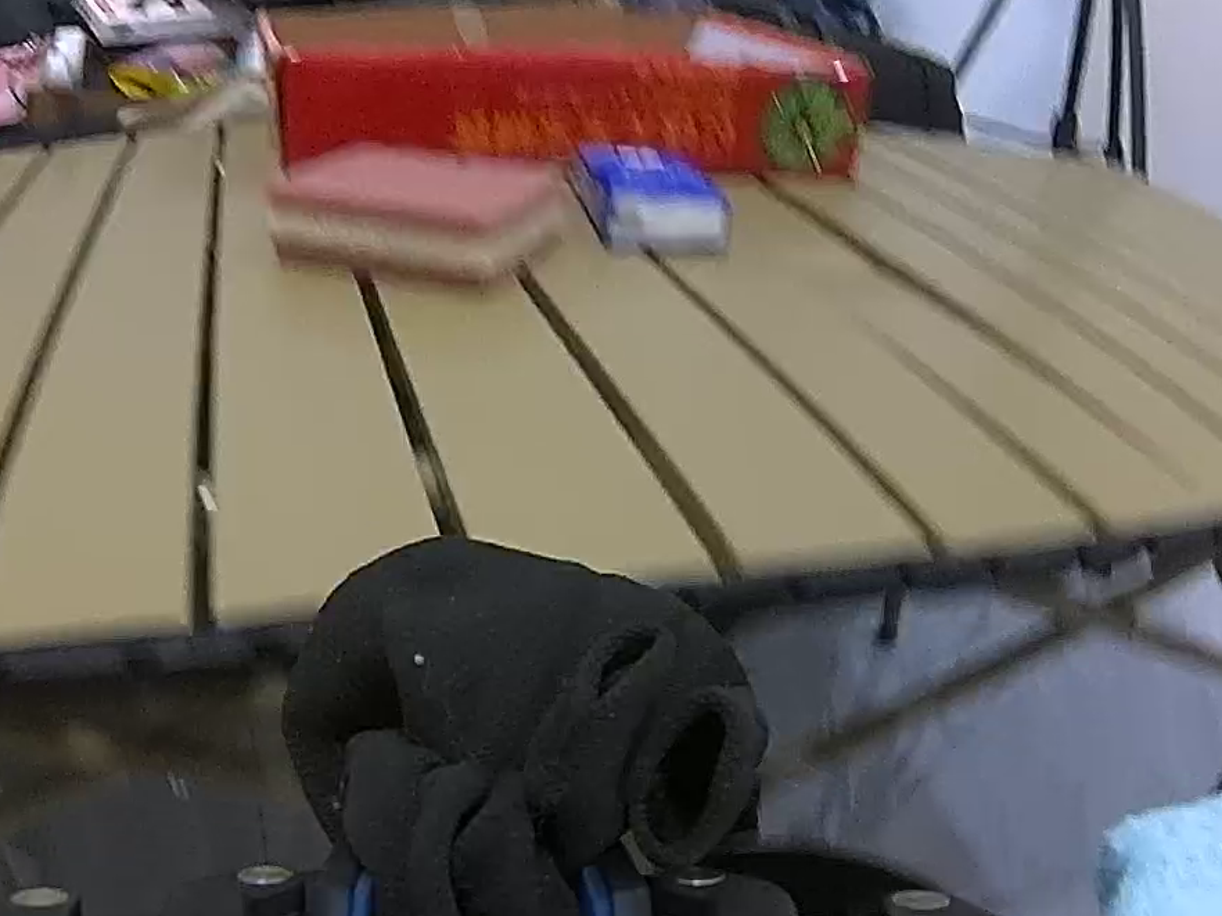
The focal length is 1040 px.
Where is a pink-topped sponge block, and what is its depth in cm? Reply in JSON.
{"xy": [414, 216], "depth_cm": 36.1}
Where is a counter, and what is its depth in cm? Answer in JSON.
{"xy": [491, 370], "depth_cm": 31.8}
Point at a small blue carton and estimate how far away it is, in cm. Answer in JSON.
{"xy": [651, 197], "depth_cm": 40.6}
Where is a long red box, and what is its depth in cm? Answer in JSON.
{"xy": [561, 100], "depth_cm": 48.7}
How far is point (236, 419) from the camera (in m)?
0.29
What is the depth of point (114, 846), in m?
0.76
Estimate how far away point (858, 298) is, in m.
0.39
